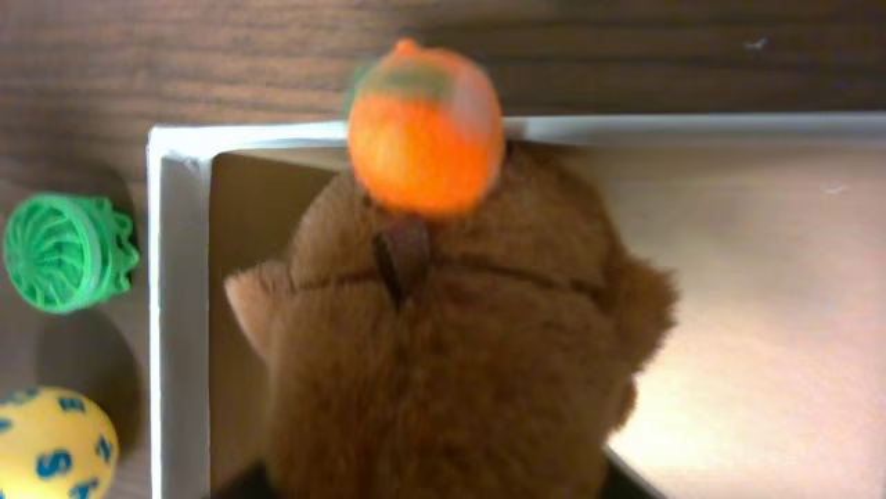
1. If this image were spun half a turn, would the gripper appear right of the ball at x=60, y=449?
no
2. Suppose the ball were carried across to the other side of the gripper. Would the gripper then be to the right of it, as the camera sees it?
no
